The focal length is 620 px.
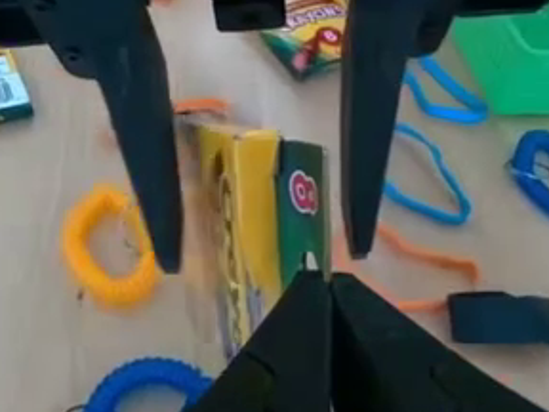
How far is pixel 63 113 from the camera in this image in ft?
1.06

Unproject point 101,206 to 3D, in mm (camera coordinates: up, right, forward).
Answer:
(0, -80, 286)

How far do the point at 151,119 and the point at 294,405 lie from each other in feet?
0.35

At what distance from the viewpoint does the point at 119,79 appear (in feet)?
0.50

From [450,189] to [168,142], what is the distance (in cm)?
20.5

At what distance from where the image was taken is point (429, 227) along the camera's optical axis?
0.30m

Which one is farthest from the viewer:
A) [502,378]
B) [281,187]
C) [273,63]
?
[273,63]

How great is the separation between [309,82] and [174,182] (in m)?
0.22

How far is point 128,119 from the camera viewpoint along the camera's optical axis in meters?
0.15

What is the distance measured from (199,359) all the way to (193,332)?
0.039 ft

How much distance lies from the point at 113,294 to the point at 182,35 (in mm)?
186

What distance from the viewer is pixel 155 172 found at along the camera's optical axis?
0.16 meters

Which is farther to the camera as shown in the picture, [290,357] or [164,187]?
[164,187]

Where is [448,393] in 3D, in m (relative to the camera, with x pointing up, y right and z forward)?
(-0.020, 0.018, 0.065)

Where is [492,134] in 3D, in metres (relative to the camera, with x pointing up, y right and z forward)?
(0.041, 0.125, 0.354)

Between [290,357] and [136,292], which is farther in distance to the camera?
[136,292]

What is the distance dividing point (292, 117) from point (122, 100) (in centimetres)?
19.7

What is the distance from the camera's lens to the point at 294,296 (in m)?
0.09

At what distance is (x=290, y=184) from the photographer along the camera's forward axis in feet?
0.43

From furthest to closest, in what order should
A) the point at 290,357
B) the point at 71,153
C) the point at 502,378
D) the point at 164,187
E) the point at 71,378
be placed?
the point at 71,153
the point at 502,378
the point at 71,378
the point at 164,187
the point at 290,357

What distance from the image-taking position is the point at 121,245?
0.908ft

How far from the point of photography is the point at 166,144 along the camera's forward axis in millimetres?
155

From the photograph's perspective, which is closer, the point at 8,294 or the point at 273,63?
the point at 8,294
